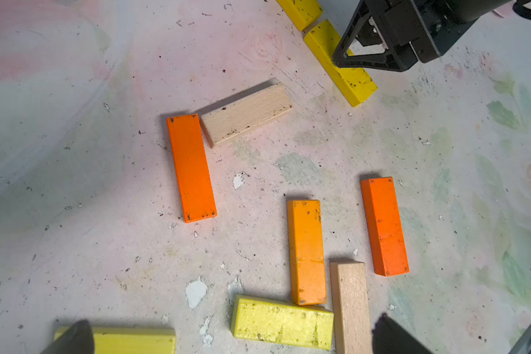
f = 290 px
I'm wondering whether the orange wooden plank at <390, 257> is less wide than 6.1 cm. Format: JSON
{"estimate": true}
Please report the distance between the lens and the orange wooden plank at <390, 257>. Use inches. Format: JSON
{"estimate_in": 10.8}
